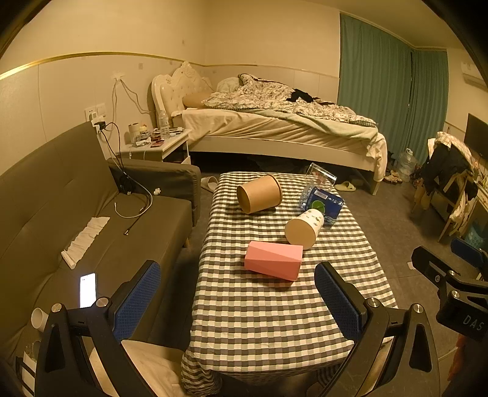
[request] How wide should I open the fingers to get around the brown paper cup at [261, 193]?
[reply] In reality, the brown paper cup at [261, 193] is 75mm wide.
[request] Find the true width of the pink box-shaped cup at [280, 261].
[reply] The estimated width of the pink box-shaped cup at [280, 261] is 56mm.
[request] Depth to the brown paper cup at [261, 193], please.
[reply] The brown paper cup at [261, 193] has a depth from the camera of 434mm.
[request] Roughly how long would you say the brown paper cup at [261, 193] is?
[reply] Along its longest axis, the brown paper cup at [261, 193] measures 110mm.
